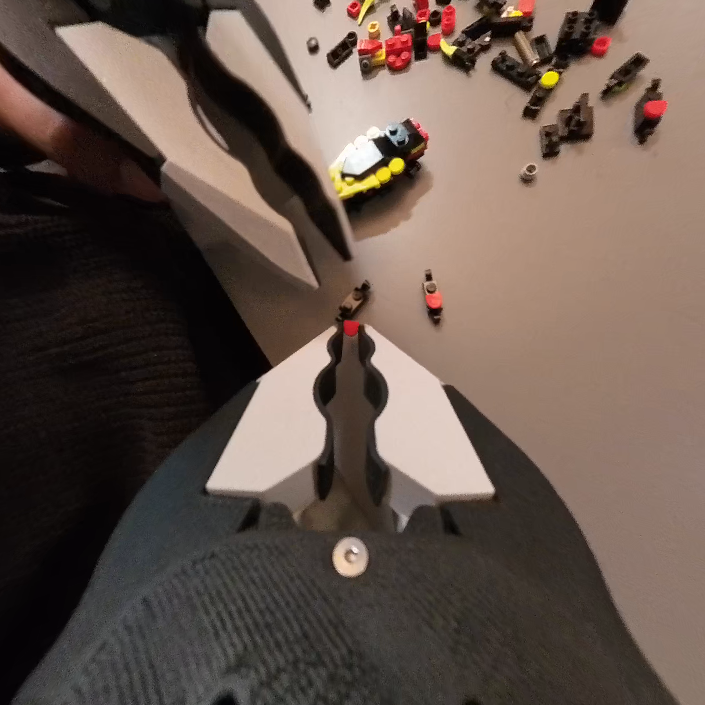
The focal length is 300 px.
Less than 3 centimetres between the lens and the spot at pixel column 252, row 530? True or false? False.
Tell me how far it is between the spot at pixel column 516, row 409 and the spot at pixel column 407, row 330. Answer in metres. Around 0.067 metres.
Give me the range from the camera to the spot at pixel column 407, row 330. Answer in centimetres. Around 16.3 centimetres.
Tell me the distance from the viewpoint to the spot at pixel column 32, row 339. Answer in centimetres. Around 12.6 centimetres.
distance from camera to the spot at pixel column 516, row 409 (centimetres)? Around 14.7 centimetres.
